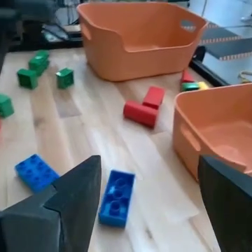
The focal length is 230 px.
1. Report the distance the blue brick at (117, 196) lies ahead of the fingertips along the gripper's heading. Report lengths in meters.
0.130 m
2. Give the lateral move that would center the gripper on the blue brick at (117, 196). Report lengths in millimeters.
21 mm left
